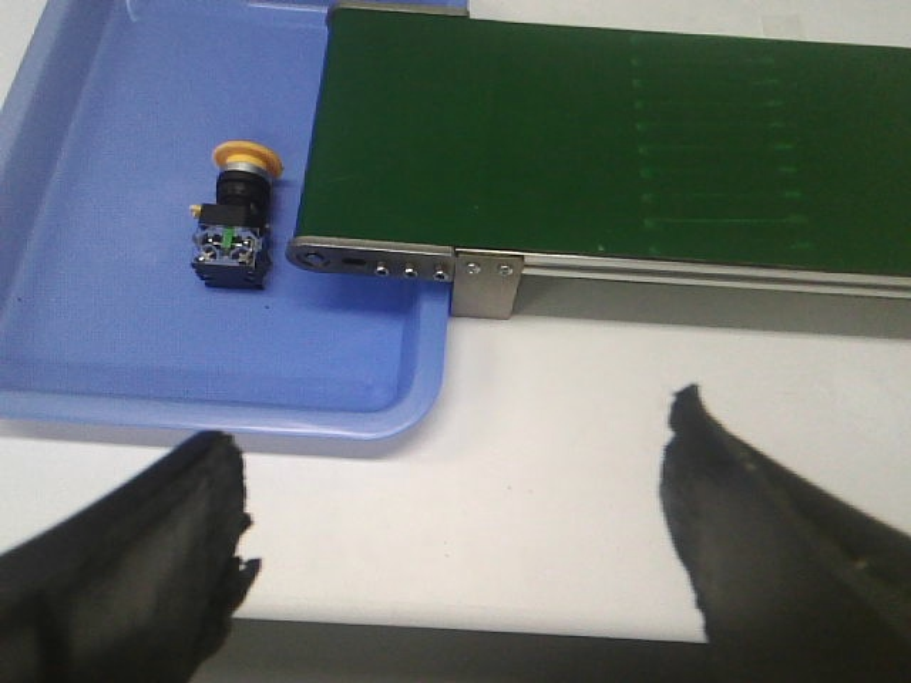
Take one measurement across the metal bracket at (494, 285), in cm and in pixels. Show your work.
Real size ≈ 3.2 cm
Edge pixels: (455, 282), (517, 287)
Size in the image = √((517 − 455)² + (287 − 282)²) = 62 px
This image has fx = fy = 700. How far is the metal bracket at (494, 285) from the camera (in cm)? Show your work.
Distance = focal length × real size ÷ size in the image = 700 × 3.2 ÷ 62 = 36.1 cm
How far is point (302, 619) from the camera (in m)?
0.32
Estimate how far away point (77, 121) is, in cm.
43.2
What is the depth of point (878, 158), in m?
0.36
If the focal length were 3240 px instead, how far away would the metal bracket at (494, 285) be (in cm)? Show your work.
Distance = focal length × real size ÷ size in the image = 3240 × 3.2 ÷ 62 = 167.2 cm
